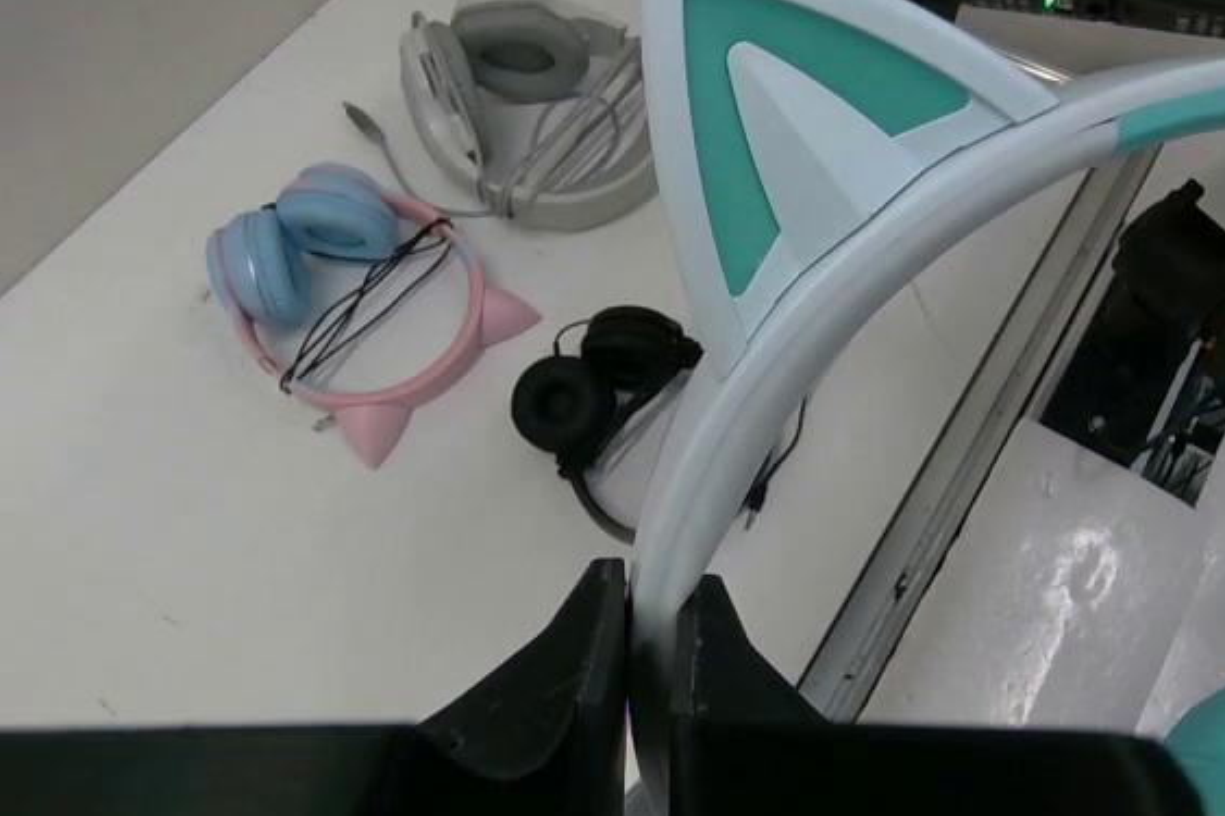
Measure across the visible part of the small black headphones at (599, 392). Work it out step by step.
Physical span ≈ 12.4 cm
Edge pixels: (568, 478), (632, 307)
Span in pixels = √((632 - 568)² + (478 - 307)²) = 183 px
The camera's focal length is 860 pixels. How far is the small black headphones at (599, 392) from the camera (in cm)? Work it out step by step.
Distance from the camera = focal length · physical span / span in pixels = 860 · 12.4 / 183 = 58.3 cm
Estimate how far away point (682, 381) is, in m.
0.629
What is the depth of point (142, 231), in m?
0.701
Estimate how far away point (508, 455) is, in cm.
61.3
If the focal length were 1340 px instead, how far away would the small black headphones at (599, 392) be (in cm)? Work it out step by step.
Distance from the camera = focal length · physical span / span in pixels = 1340 · 12.4 / 183 = 90.8 cm
